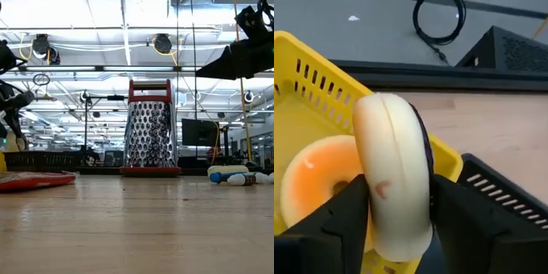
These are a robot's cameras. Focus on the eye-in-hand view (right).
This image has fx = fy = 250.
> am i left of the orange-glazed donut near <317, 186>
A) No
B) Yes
A
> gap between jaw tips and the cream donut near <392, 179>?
20 mm.
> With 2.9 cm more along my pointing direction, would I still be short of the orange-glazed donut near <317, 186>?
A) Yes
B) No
A
